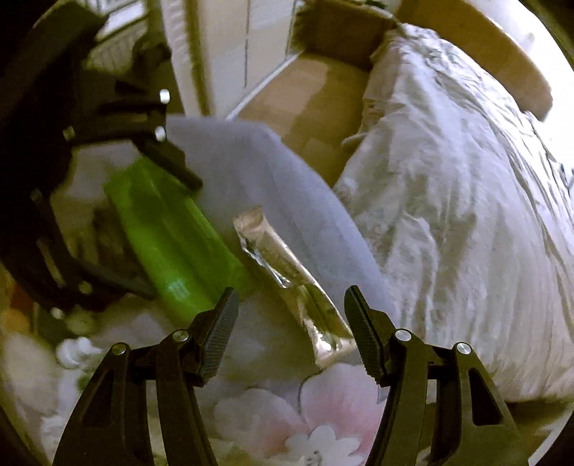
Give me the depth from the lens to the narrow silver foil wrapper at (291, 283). 0.138 meters
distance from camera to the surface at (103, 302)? 0.127 meters
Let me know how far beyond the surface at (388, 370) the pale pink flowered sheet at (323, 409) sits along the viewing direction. 0.059 meters
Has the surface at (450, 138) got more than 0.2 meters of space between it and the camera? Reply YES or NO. YES
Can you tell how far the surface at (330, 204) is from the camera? 0.166 meters
